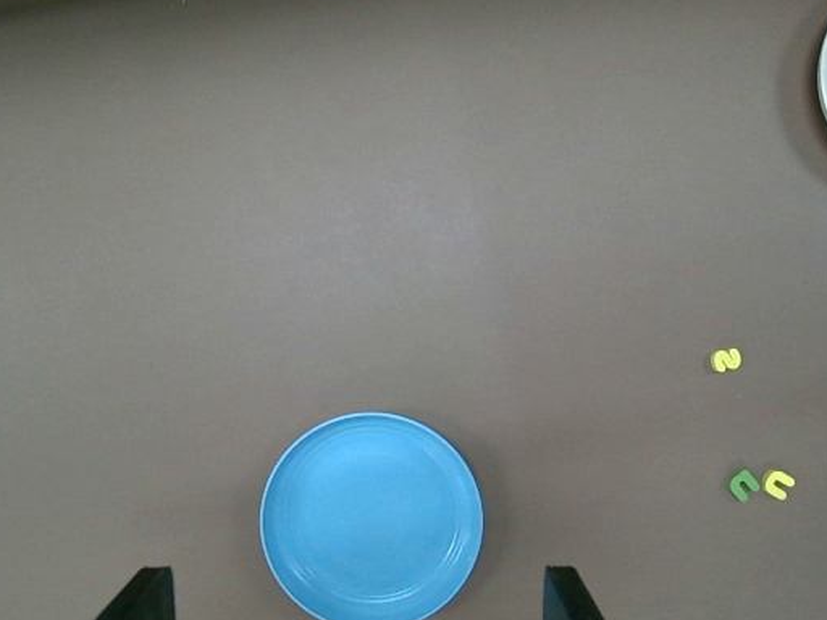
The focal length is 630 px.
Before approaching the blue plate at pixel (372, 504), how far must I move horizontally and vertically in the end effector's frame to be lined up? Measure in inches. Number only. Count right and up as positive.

(-0.6, -4.8)

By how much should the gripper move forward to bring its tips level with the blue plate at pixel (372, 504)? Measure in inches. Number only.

15.7

